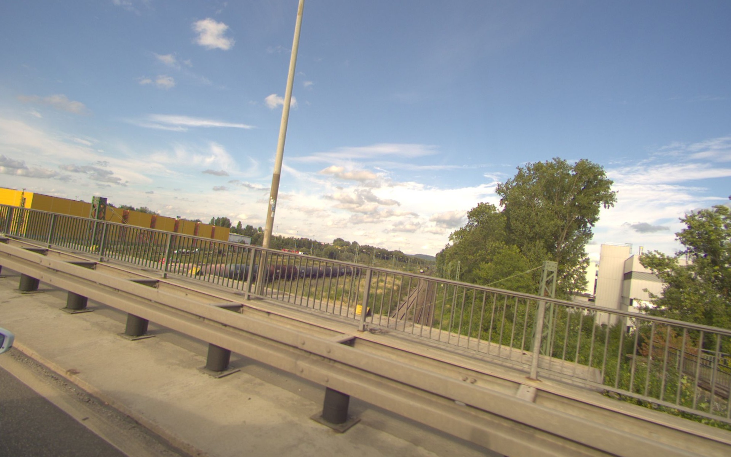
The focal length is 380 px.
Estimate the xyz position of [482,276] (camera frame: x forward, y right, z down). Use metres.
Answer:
(69.40, 21.21, 6.69)

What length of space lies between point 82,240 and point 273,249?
640cm

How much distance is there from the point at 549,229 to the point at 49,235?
81.3 m

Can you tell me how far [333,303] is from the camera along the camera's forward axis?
63.0 m

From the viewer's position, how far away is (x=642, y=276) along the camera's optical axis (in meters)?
77.3

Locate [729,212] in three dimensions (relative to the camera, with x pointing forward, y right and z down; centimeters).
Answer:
(2531, 2443, -170)

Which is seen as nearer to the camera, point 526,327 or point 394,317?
point 526,327

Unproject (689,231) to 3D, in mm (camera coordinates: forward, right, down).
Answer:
(26380, 22659, -502)

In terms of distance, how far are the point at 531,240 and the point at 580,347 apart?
212 feet

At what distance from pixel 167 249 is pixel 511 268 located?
149ft

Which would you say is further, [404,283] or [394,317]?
[394,317]

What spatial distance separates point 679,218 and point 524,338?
17924 millimetres

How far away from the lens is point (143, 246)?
8736mm

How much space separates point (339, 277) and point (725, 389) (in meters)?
20.0

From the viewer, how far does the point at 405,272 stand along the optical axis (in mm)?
5733

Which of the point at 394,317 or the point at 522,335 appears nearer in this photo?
the point at 522,335

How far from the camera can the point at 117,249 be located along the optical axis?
9.05 meters

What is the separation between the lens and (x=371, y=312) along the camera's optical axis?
64.2 metres

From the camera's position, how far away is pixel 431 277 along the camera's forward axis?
17.4 feet

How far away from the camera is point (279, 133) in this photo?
7325 mm

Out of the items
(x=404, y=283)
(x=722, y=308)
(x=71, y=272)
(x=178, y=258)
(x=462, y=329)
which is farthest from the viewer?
(x=462, y=329)

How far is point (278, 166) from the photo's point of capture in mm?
7374

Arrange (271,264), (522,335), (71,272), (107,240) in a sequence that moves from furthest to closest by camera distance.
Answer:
1. (522,335)
2. (107,240)
3. (271,264)
4. (71,272)
